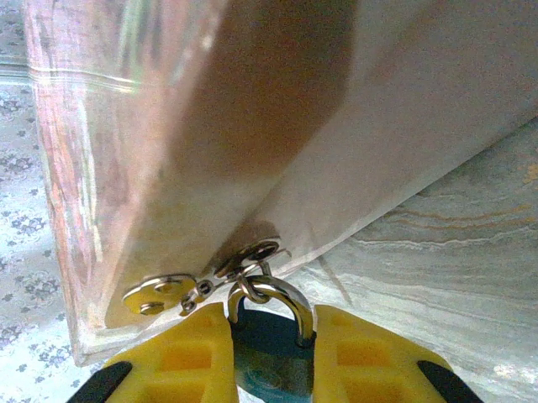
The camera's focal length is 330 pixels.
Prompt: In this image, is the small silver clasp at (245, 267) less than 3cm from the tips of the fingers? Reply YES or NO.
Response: YES.

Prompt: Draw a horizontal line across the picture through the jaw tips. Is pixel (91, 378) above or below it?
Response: Below.

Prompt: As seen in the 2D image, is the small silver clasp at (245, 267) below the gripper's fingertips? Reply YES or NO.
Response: NO.

